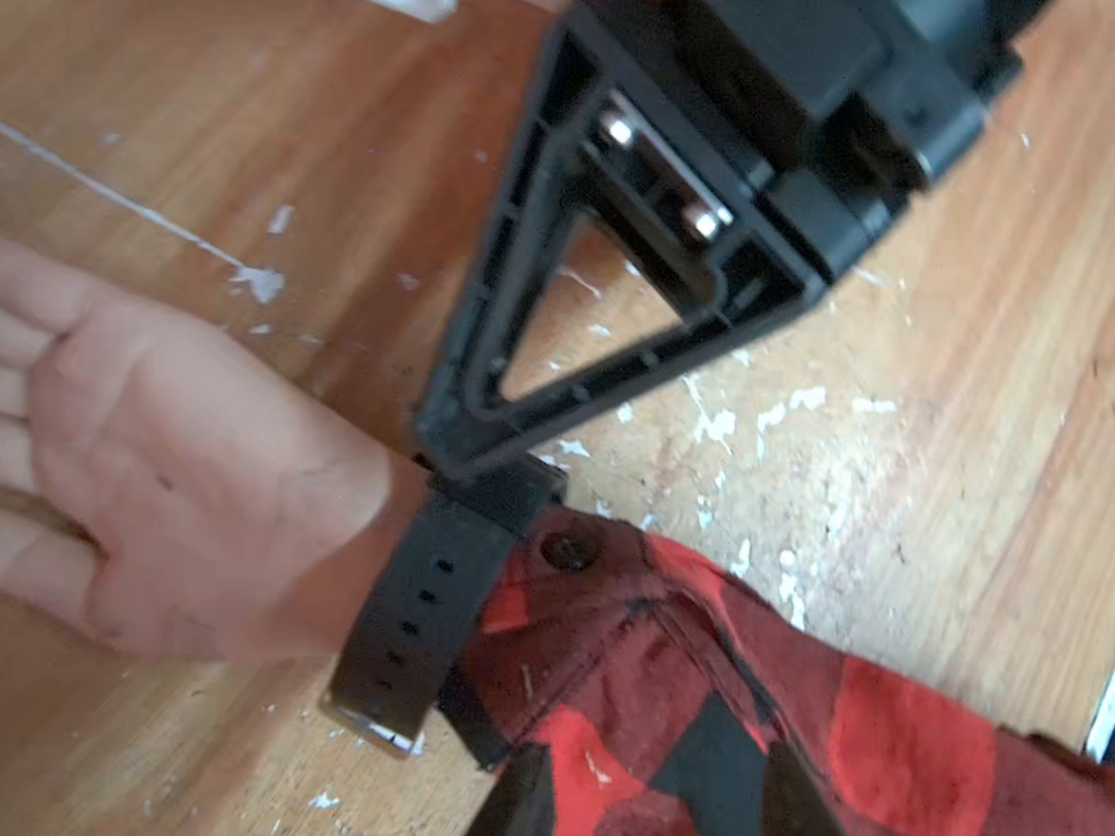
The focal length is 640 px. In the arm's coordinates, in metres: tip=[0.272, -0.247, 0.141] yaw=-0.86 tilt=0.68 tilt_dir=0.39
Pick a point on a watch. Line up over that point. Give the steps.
Watch: pixel (417, 622)
Going straight down, the gripper lands at: (601, 697)
Offset right in the image ≈ -0.039 m
Offset up in the image ≈ 0.015 m
Image right, in the arm's axes = (cos(yaw), sin(yaw)) = (cos(-0.86), sin(-0.86)) = (0.652, -0.758)
Image up, in the arm's axes = (-sin(yaw), cos(yaw)) = (0.758, 0.652)
Move = offset right × image right + offset up × image up = -0.039 × (0.652, -0.758) + 0.015 × (0.758, 0.652) = (-0.014, 0.039) m
Target = tip + move = (0.272, -0.247) + (-0.014, 0.039) = (0.258, -0.208) m
Length of the move = √((-0.014)² + 0.039²) = 0.041 m
Lined up to begin with (within 0.02 m)? 0.041 ≥ 0.02, so no
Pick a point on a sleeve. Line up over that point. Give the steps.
Sleeve: pixel (633, 661)
Going straight down, the gripper lands at: (601, 697)
Offset right in the image ≈ 0.007 m
Offset up in the image ≈ 0.006 m
Image right, in the arm's axes = (cos(yaw), sin(yaw)) = (cos(-0.86), sin(-0.86)) = (0.652, -0.758)
Image up, in the arm's axes = (-sin(yaw), cos(yaw)) = (0.758, 0.652)
Move = offset right × image right + offset up × image up = 0.007 × (0.652, -0.758) + 0.006 × (0.758, 0.652) = (0.009, -0.001) m
Target = tip + move = (0.272, -0.247) + (0.009, -0.001) = (0.281, -0.248) m
Length of the move = √(0.009² + (-0.001)²) = 0.009 m
Lined up to begin with (within 0.02 m)? 0.009 < 0.02, so yes
